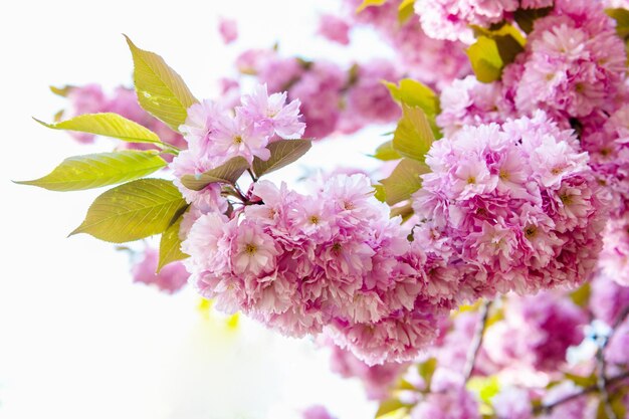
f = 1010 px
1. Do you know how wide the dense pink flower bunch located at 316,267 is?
approximately 7.9 cm
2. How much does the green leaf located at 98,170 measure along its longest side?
approximately 7.5 cm
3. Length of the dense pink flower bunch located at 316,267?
approximately 12.1 cm
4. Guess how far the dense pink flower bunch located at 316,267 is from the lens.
approximately 48.0 cm
